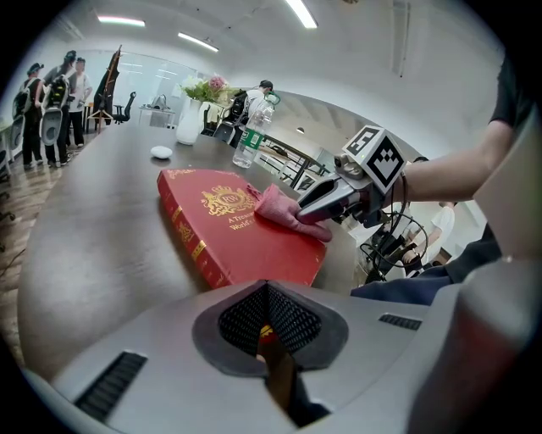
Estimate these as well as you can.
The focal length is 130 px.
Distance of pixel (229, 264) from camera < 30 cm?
yes
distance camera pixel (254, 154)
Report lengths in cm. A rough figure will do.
53
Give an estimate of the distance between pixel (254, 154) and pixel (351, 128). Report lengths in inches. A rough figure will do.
210
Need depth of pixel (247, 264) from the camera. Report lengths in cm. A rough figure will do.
12
